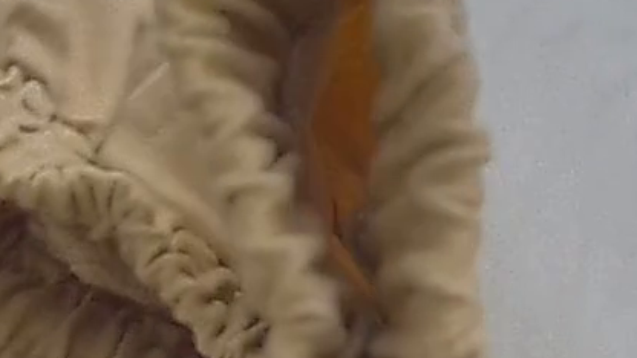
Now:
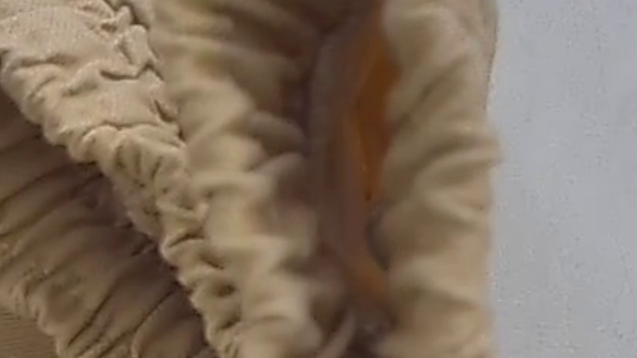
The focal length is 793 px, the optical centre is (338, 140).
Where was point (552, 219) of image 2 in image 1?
[598, 354]
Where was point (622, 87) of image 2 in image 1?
out of view
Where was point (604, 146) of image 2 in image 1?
out of view
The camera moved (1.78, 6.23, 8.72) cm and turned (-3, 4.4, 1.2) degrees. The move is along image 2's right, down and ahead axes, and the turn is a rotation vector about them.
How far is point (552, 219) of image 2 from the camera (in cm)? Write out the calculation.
In image 1: (598, 354)
Lens distortion: too large to triangulate
Depth: about 38.7 cm
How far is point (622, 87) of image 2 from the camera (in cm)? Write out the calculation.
In image 1: out of view, so can't triangulate
Depth: about 52.1 cm
